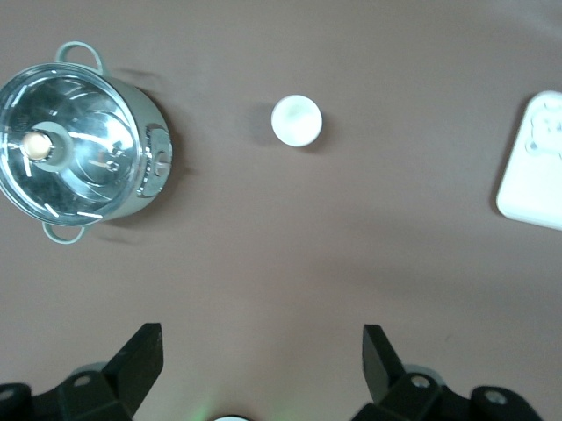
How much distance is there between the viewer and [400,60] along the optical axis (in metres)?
0.588

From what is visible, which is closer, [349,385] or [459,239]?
[459,239]

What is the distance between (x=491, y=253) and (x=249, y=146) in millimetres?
492

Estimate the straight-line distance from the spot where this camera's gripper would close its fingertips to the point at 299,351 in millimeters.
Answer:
560

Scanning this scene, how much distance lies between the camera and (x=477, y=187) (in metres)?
0.614

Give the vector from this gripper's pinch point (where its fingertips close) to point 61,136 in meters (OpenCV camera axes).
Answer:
(-0.299, -0.171, 0.307)

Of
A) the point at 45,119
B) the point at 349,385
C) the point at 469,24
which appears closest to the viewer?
the point at 45,119

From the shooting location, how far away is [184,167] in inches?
25.08

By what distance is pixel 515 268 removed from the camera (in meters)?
0.632

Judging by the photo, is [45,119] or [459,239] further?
[459,239]

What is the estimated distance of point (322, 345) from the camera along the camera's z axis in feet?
2.216

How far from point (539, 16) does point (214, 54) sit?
553mm

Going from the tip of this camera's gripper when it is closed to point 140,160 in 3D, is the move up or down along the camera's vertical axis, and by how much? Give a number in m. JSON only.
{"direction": "up", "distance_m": 0.143}

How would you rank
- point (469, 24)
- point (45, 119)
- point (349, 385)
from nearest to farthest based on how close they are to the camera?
1. point (45, 119)
2. point (469, 24)
3. point (349, 385)

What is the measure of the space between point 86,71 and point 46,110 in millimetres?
109

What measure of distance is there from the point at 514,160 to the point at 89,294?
84.9cm

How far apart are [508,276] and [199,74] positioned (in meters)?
0.683

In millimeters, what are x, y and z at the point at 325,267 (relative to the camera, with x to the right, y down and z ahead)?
(79, 103, 652)

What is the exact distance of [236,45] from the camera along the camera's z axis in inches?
23.57

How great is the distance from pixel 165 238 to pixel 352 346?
42.5cm

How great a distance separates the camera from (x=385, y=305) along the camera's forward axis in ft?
2.154

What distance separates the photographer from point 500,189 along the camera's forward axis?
60.2 cm

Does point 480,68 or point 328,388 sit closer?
point 480,68

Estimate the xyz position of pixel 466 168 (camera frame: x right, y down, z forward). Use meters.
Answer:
(0.330, -0.082, 0.610)

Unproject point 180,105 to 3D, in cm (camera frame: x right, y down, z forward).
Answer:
(-18.9, -19.9, 62.0)

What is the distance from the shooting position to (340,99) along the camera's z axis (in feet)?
1.980

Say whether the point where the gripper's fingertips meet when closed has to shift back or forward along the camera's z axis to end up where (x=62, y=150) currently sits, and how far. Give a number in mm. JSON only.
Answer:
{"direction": "forward", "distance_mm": 308}
